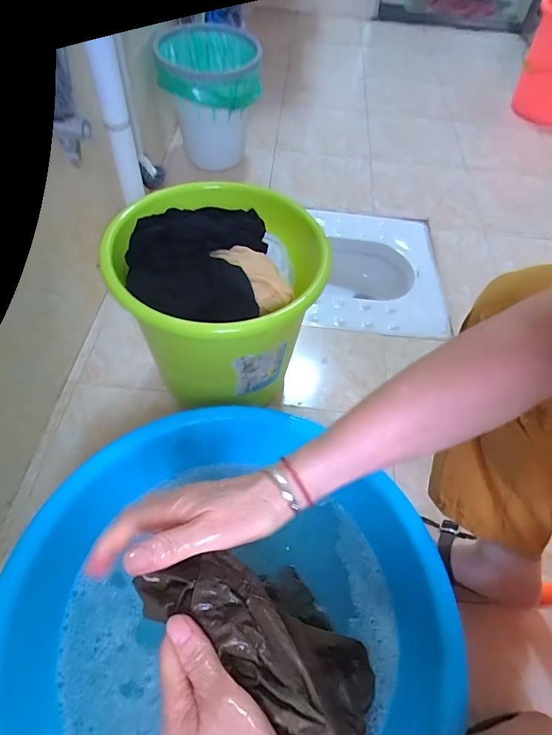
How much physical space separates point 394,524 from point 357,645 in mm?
147

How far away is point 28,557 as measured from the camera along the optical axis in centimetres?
48.3

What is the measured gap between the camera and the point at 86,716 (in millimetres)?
466

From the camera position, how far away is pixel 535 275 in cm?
37.8

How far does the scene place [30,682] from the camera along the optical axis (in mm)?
453

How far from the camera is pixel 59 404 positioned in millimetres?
743

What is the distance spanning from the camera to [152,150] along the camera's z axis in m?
1.241

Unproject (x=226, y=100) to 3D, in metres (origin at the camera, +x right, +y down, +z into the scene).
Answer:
(-0.118, -0.641, 0.998)

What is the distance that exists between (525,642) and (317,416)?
44.8cm

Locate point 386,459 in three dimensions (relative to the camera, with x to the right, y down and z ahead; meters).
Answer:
(0.083, 0.069, 0.312)

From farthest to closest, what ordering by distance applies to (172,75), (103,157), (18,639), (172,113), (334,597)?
(172,113), (172,75), (103,157), (334,597), (18,639)

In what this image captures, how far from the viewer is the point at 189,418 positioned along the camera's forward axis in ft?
1.871

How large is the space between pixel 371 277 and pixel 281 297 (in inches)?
25.01

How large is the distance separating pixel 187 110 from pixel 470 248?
2.630ft

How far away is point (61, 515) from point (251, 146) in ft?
3.428

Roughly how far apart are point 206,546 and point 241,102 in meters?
1.057

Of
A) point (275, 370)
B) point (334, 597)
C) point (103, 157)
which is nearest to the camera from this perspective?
point (334, 597)

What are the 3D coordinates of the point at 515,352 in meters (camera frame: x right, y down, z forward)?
(0.167, -0.011, 0.289)

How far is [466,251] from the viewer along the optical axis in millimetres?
1063

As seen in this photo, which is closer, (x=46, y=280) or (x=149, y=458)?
(x=149, y=458)

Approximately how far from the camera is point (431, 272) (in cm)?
103.4

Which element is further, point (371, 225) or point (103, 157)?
point (371, 225)

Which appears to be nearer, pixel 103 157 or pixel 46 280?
pixel 46 280
